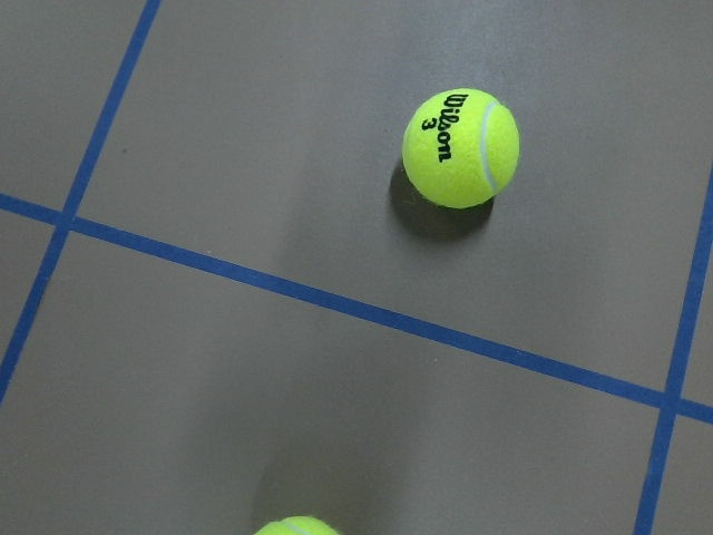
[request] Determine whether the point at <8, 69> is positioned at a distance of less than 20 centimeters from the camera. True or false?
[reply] false
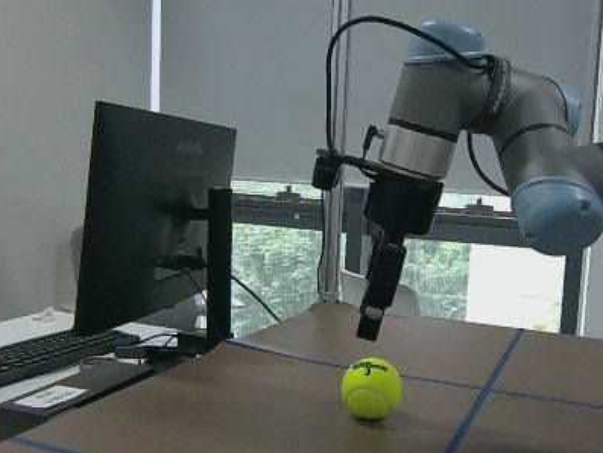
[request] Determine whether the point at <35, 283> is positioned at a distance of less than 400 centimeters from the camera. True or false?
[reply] true
